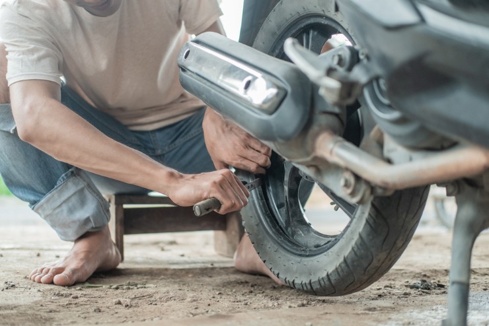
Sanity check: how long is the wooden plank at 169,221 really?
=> 30 cm
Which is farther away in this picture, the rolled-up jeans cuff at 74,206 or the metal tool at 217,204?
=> the rolled-up jeans cuff
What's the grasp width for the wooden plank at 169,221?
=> 7 cm
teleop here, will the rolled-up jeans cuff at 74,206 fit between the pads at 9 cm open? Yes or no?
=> no
